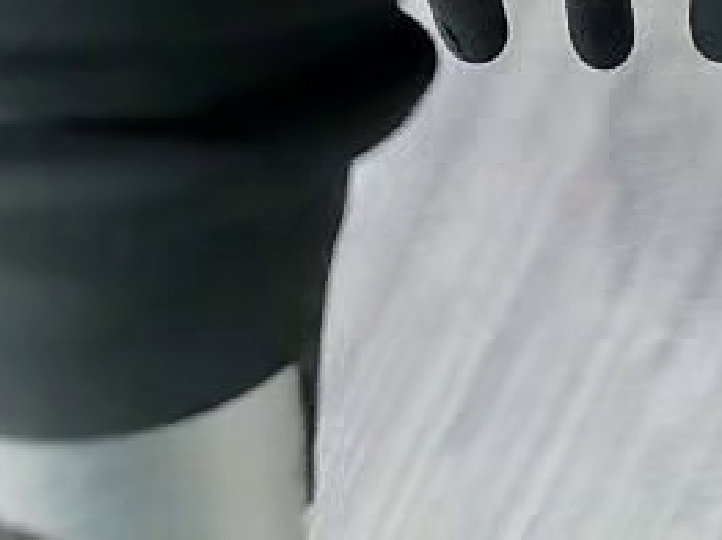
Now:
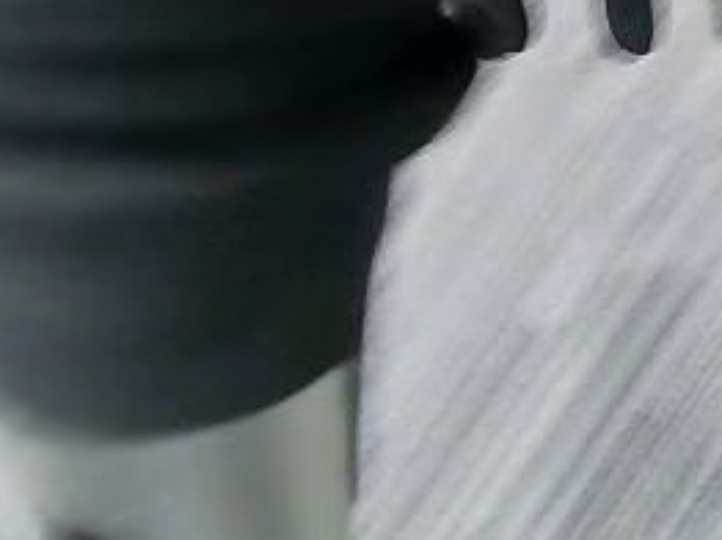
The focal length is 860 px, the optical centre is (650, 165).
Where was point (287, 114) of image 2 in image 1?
on the gripper
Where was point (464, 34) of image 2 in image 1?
on the gripper
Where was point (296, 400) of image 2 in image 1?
on the gripper
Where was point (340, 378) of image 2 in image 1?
on the gripper
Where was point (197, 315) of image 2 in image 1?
on the gripper
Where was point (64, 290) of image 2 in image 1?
on the gripper
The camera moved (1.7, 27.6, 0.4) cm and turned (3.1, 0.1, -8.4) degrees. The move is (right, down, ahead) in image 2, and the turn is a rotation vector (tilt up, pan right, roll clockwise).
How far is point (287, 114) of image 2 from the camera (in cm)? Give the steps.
In image 1: it moves with the camera, so can't triangulate
Depth by eye ≈ 6.1 cm
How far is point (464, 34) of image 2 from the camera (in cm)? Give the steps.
In image 1: it moves with the camera, so can't triangulate
Depth by eye ≈ 7.3 cm
